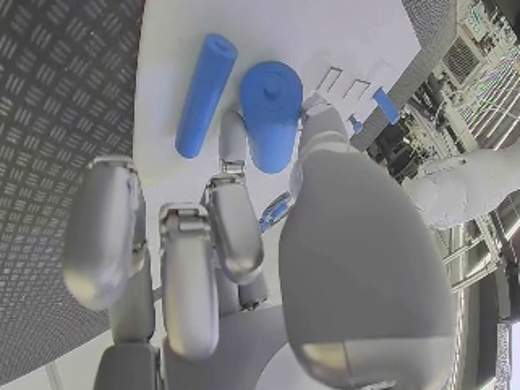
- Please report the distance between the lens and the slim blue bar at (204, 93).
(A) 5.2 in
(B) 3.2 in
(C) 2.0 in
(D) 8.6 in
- (B) 3.2 in
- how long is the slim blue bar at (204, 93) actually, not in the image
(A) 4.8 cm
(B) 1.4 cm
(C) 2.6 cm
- (A) 4.8 cm
